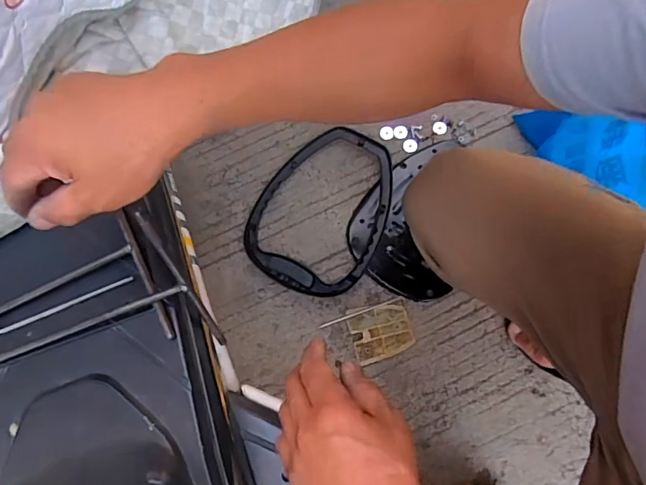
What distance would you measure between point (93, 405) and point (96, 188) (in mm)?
221

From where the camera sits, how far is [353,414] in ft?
1.12

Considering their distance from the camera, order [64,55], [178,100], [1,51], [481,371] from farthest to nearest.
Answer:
1. [481,371]
2. [64,55]
3. [1,51]
4. [178,100]

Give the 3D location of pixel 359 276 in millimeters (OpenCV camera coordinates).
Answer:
(62, 59, 819)

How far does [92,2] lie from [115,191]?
0.867ft

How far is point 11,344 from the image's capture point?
43.6 centimetres

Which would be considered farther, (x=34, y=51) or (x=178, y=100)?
(x=34, y=51)

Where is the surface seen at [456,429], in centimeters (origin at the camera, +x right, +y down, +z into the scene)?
(22.3, 31.4, 79.4)

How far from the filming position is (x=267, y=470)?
503mm

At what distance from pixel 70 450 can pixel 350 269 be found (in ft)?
1.74

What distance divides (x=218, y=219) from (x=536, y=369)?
2.002 feet

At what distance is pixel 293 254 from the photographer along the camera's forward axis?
0.84m

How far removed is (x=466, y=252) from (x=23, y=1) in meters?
0.53

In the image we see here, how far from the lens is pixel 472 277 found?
2.002 feet

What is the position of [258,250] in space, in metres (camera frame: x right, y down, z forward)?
(-0.116, 0.015, 0.828)

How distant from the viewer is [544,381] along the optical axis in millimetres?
812

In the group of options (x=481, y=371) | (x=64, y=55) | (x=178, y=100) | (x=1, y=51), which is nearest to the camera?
(x=178, y=100)

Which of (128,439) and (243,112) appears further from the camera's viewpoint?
(128,439)

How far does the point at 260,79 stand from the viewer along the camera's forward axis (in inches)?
12.50

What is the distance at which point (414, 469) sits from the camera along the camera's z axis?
0.33 metres

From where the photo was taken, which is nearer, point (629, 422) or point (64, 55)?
point (629, 422)

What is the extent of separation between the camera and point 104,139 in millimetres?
295

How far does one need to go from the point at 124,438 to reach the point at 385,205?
0.57 meters
